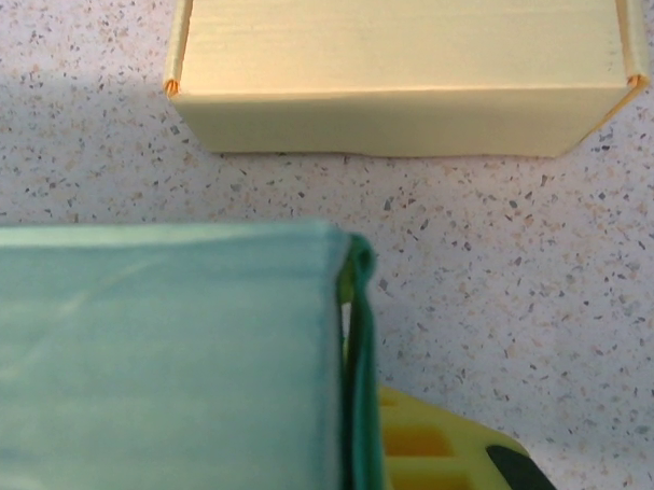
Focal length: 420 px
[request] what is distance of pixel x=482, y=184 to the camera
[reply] 16.4 cm
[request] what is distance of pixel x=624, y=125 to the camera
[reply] 16.3 cm
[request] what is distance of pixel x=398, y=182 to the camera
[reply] 16.8 cm
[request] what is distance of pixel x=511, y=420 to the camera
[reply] 14.4 cm
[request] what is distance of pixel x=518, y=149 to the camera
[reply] 15.8 cm
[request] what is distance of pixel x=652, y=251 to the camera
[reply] 15.1 cm
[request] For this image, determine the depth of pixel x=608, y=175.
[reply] 15.9 cm
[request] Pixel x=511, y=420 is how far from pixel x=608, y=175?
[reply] 10.0 cm
